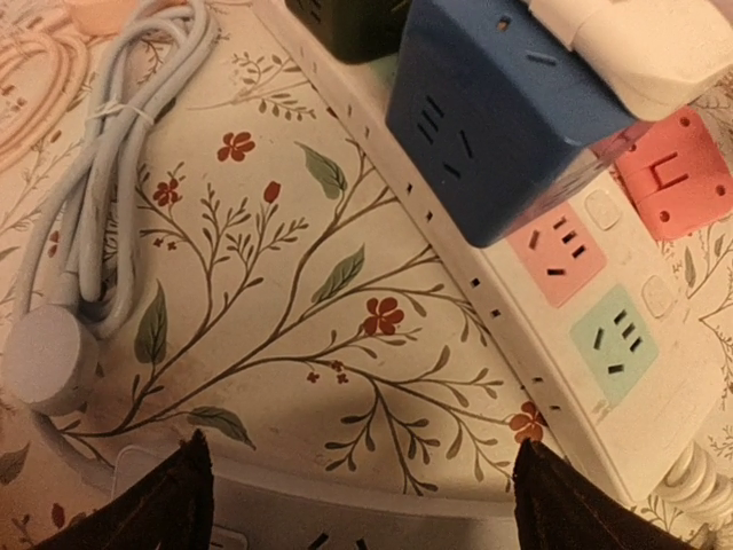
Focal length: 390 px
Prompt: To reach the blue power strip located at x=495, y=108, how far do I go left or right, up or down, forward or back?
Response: Right 2.9 cm; up 8.6 cm; forward 2.5 cm.

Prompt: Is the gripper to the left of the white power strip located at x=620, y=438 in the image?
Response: Yes.

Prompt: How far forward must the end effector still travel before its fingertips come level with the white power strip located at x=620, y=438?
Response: Around 1.0 cm.

